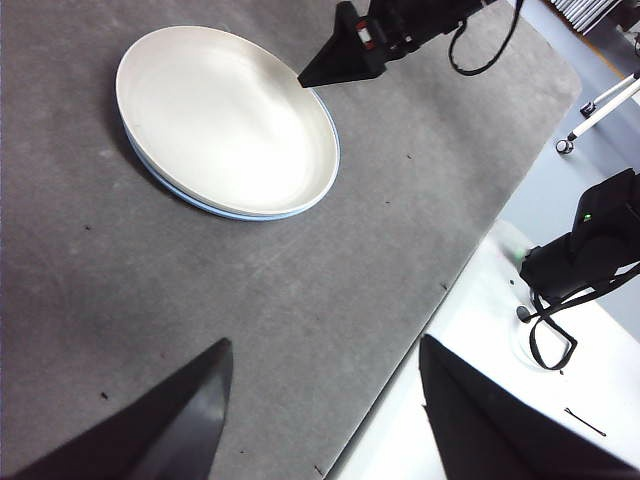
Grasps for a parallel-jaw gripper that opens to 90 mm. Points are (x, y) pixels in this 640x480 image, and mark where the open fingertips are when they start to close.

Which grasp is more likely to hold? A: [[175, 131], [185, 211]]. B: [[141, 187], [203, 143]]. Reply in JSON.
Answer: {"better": "B", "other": "off_balance"}

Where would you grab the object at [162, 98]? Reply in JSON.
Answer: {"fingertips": [[137, 181], [195, 134]]}

